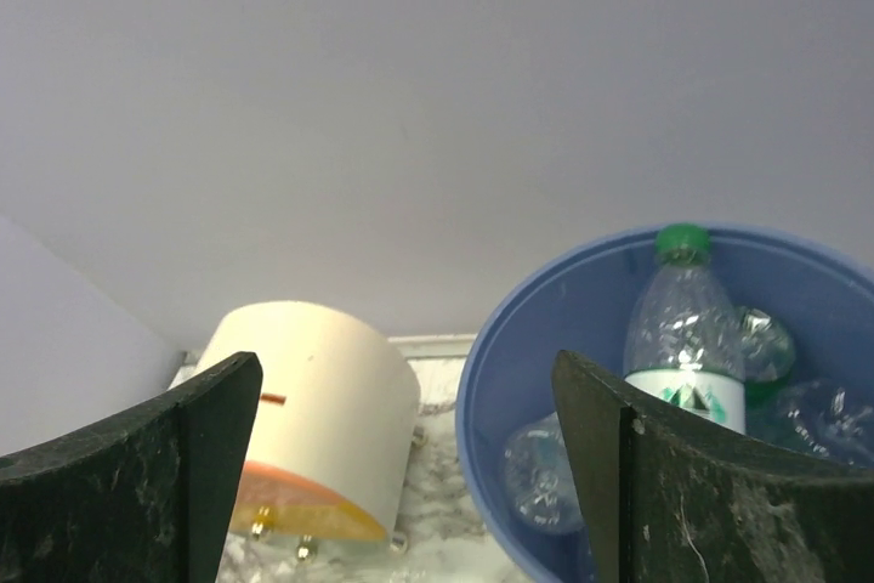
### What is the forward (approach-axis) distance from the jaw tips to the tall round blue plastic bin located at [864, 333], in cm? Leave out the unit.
8.2

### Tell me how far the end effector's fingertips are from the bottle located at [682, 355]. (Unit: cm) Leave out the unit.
20.1

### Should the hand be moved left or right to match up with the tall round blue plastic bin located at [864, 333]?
right

